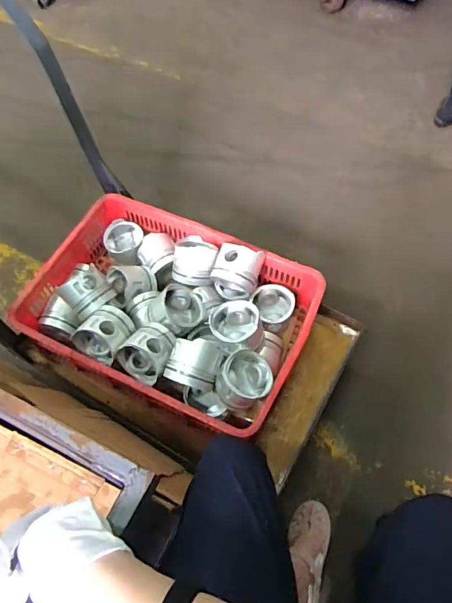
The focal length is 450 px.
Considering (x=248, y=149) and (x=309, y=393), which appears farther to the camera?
(x=248, y=149)

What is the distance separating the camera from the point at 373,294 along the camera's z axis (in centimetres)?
136.5

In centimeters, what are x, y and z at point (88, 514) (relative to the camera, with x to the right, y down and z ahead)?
(-13.2, 20.3, 41.5)

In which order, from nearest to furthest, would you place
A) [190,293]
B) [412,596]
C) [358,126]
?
[412,596] → [190,293] → [358,126]

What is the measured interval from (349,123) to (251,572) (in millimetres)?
1560

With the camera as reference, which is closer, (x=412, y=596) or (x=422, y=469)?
(x=412, y=596)

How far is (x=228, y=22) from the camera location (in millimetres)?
2137

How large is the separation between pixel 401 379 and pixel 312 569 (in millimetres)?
587

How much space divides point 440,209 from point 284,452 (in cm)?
107.3

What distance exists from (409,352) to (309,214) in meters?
0.525

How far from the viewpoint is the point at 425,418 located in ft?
4.041

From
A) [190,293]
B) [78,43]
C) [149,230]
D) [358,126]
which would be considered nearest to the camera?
[190,293]

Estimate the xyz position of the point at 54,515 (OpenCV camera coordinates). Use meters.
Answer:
(-0.165, 0.206, 0.417)

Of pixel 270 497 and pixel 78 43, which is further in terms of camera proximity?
pixel 78 43

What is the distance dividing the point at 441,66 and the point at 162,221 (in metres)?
1.442

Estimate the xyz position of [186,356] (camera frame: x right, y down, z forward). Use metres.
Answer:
(-0.079, 0.111, 0.888)

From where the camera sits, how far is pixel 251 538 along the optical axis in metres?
0.582

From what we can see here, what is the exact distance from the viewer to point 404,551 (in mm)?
639

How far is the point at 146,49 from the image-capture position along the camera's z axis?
2.086 m

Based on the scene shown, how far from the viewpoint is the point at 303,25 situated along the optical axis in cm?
215.0

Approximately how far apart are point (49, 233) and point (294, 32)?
4.985ft

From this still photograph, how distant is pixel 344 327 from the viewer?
112.0cm

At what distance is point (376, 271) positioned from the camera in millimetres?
1357
